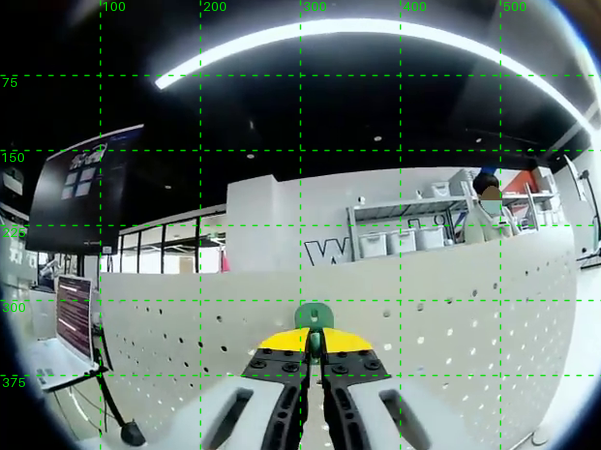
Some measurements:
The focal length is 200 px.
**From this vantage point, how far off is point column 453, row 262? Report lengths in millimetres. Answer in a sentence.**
Its depth is about 117 millimetres.

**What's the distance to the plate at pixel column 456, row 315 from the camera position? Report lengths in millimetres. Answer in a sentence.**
It's about 107 millimetres away.

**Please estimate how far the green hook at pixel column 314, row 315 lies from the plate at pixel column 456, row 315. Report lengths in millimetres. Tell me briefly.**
approx 106 millimetres

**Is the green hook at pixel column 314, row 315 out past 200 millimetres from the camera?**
No

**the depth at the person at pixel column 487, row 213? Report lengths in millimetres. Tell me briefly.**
Around 896 millimetres.

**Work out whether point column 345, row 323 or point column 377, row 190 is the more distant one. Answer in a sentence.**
Point column 377, row 190 lies farther out.

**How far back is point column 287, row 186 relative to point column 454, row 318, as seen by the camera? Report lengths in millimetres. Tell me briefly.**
Around 2909 millimetres, I think.

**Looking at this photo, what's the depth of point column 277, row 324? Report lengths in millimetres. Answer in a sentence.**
It's about 132 millimetres away.

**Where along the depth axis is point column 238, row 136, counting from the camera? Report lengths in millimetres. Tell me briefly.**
Close to 2328 millimetres.

